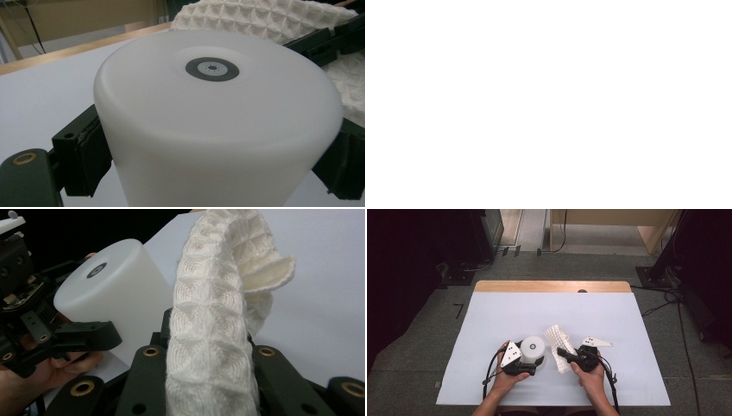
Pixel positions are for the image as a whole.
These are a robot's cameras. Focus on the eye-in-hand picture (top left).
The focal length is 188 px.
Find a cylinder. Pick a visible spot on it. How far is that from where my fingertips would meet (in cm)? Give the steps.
Where the fingertips would meet: pixel (198, 116), depth ≈ 11.4 cm
Cylinder: pixel (215, 107), depth ≈ 5.1 cm
Ahead = object depth - fingertip depth = 5.1 - 11.4 = -6.3 cm
Right of the fingertips ≈ -0.1 cm
Down from the fingertips ≈ -0.6 cm
Distance = √(ahead² + right² + down²) = √((-6.3)² + (-0.1)² + (-0.6)²) = 6.3 cm
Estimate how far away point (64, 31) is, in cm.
136.4
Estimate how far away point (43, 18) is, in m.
1.246
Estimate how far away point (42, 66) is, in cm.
31.5
